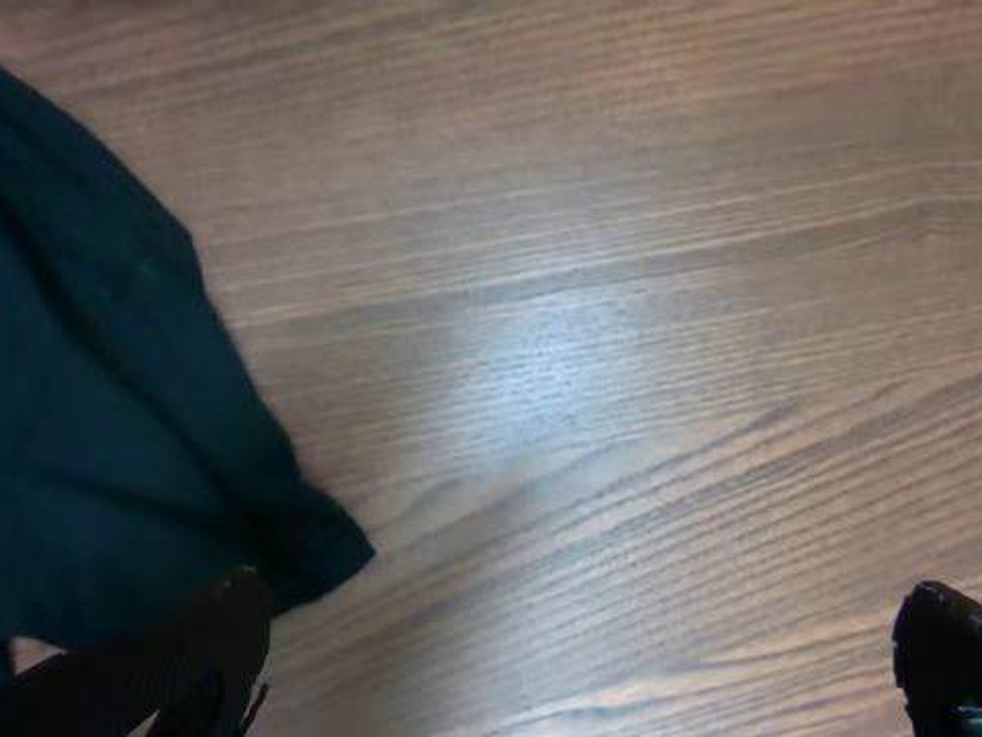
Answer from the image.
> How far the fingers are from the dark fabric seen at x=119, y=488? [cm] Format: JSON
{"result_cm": 27.8}
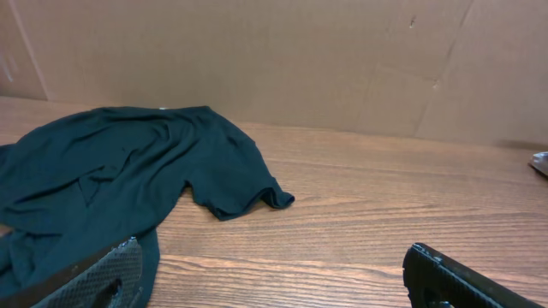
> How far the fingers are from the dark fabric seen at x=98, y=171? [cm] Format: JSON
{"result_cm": 36.4}
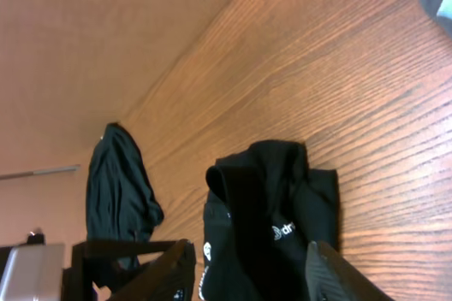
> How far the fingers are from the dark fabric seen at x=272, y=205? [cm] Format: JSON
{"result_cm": 22.2}
